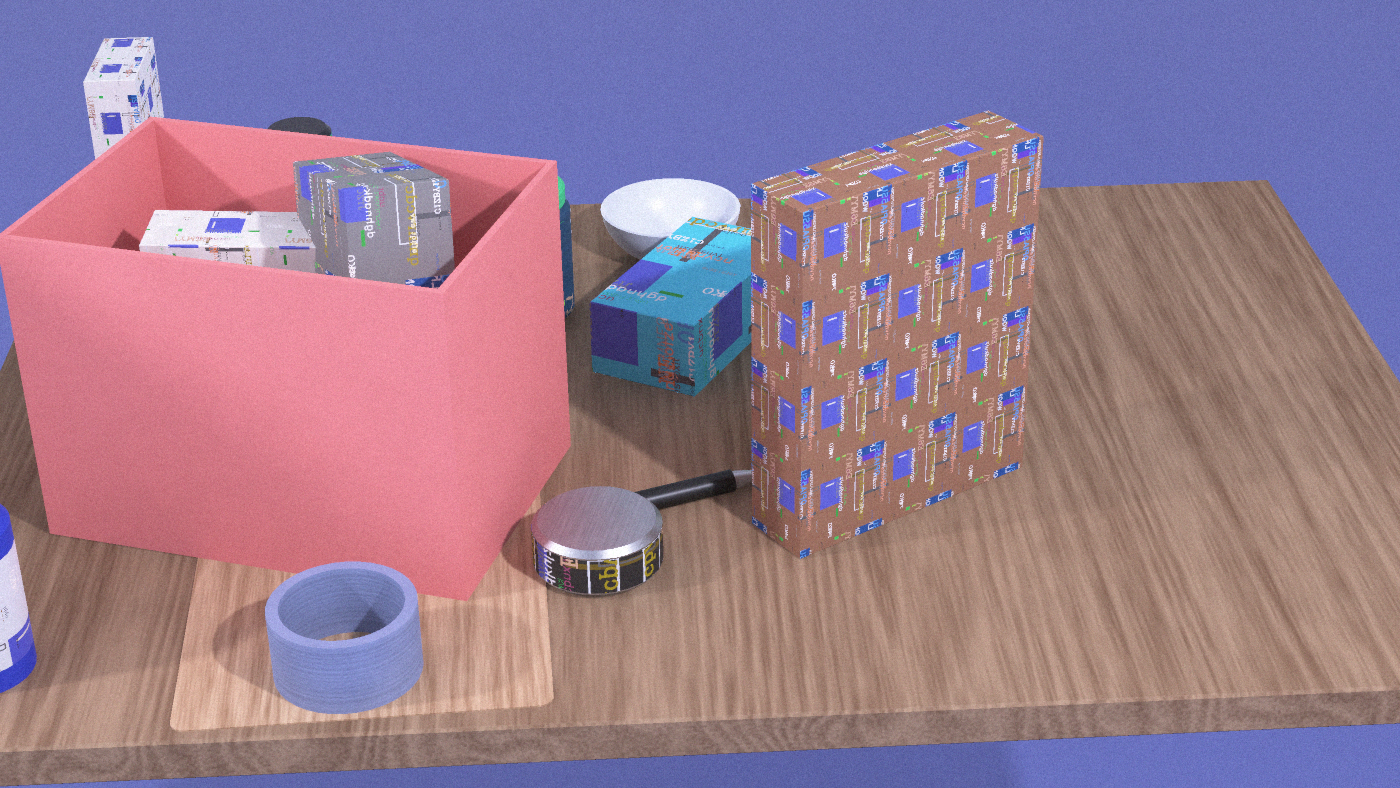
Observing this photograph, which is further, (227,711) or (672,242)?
(672,242)

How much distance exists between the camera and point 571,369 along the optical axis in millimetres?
1723

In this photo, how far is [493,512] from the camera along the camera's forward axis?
1484 millimetres

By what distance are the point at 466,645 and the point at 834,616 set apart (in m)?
0.231

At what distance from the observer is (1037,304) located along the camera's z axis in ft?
5.920

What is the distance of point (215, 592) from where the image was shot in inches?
57.87

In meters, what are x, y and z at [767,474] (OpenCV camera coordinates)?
(0.044, 0.053, 1.497)

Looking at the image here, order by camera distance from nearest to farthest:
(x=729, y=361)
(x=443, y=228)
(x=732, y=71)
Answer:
(x=443, y=228)
(x=729, y=361)
(x=732, y=71)

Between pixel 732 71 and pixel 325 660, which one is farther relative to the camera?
pixel 732 71

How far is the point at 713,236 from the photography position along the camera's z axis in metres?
1.782

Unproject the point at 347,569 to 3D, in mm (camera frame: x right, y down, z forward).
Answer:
(-217, 108, 1406)

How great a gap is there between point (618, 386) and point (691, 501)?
17.5cm

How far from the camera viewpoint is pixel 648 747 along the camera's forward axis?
1359mm

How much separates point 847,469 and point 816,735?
20.0 centimetres

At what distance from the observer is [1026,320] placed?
153.0cm

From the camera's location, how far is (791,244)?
54.81 inches

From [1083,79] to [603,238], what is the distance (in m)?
2.820
